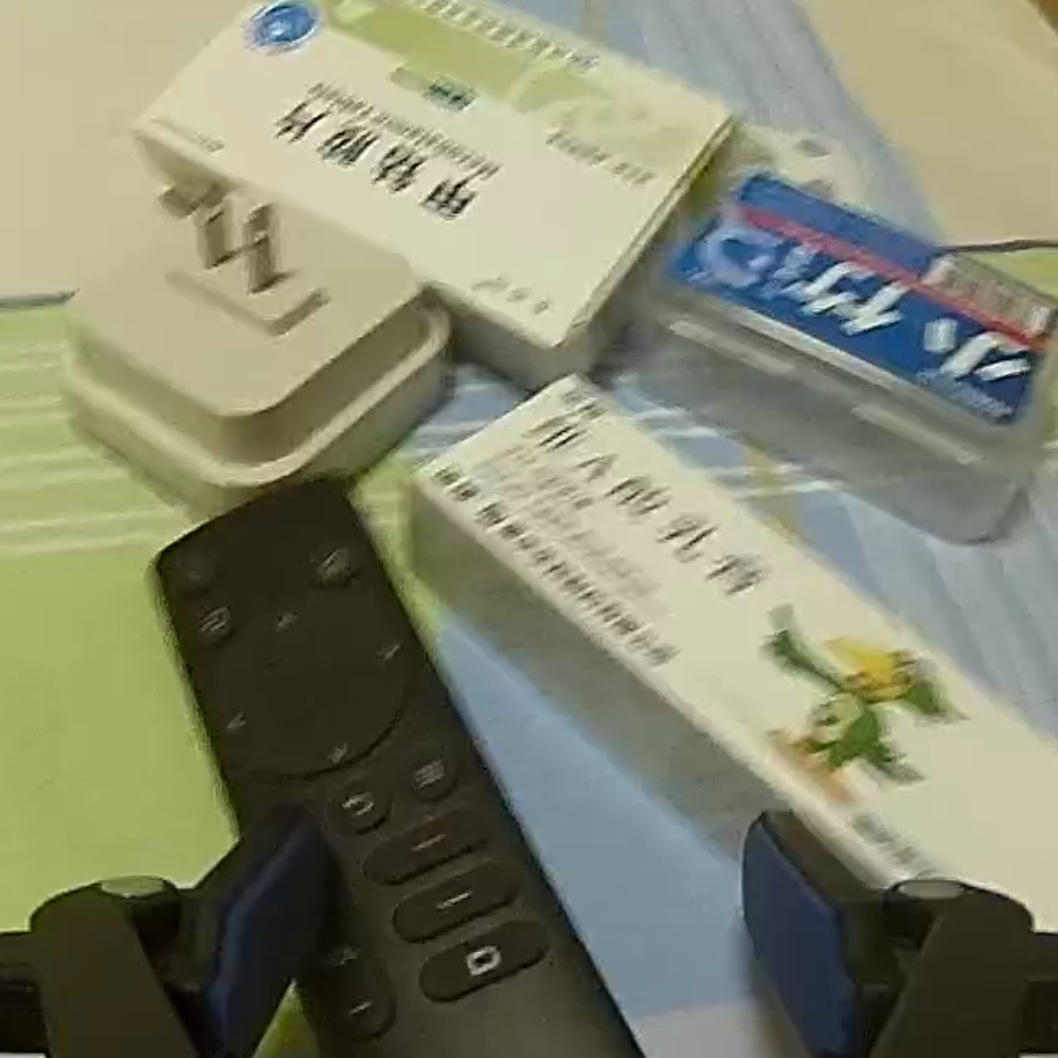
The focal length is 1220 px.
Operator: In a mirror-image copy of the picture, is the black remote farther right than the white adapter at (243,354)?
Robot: No.
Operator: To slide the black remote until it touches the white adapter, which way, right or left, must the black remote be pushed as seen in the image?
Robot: Left.
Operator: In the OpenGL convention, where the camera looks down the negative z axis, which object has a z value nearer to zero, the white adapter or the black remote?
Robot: The black remote.
